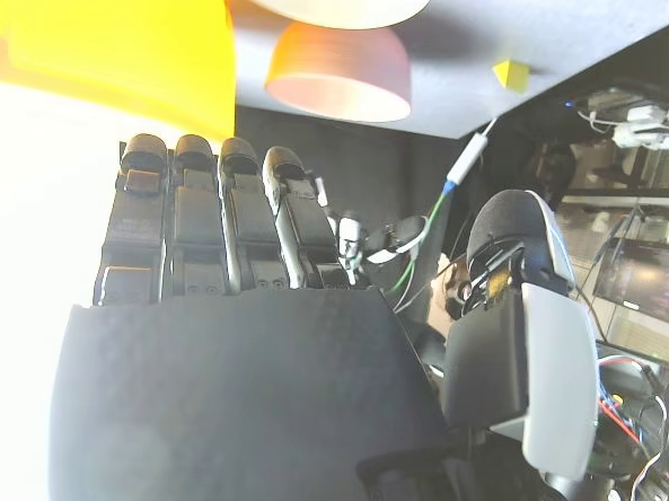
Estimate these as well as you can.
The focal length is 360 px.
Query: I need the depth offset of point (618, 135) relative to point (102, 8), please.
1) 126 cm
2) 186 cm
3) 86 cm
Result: 3
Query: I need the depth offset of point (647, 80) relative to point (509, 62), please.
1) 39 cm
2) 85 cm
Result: 1
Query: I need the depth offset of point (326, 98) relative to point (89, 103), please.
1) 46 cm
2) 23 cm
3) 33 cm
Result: 2
